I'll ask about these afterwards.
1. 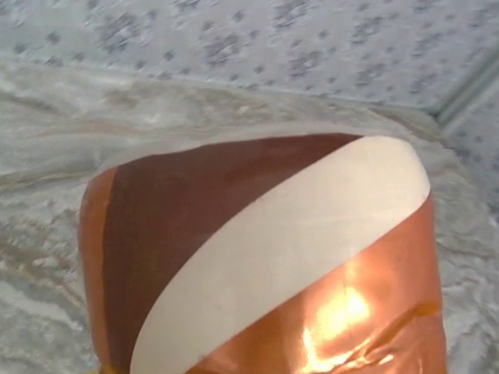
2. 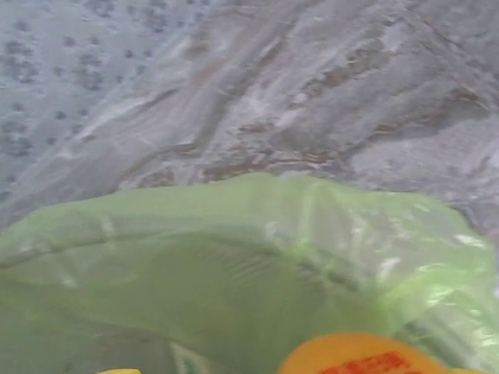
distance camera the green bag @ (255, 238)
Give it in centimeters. About 14.3 cm.
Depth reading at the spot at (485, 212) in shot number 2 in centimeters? About 43.3 cm.
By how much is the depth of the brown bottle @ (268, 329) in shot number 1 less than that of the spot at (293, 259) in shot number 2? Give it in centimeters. 8.3 cm.
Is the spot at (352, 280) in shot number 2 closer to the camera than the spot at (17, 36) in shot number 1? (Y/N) Y.
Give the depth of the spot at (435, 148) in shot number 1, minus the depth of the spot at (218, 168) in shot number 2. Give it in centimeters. 17.7 cm.
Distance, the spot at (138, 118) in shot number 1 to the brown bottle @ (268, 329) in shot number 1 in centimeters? About 44.2 cm.
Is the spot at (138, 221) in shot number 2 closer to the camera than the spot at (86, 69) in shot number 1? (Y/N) Y.
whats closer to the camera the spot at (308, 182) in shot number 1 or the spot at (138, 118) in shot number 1 The spot at (308, 182) in shot number 1.
